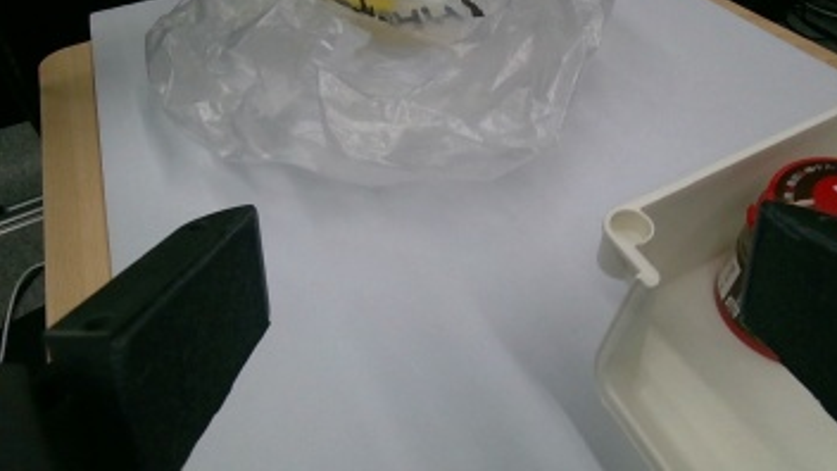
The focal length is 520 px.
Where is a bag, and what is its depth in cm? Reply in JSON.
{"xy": [305, 74], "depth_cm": 31.0}
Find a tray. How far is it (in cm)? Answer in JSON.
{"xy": [712, 407], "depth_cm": 22.9}
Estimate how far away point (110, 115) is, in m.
0.389
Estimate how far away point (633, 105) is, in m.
0.371
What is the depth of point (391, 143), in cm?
29.3
